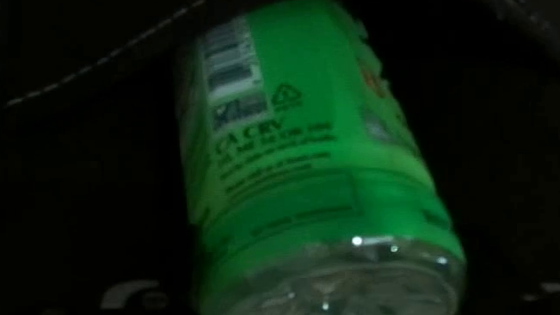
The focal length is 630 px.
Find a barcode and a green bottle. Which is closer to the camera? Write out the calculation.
Barcode: pixel (230, 58), depth: about 17.8 cm
Green bottle: pixel (325, 189), depth: about 14.1 cm
Compare the depths: 14.1 < 17.8
Closer: green bottle
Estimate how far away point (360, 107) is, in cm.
15.9
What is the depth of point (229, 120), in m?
0.17
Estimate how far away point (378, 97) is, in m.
0.17
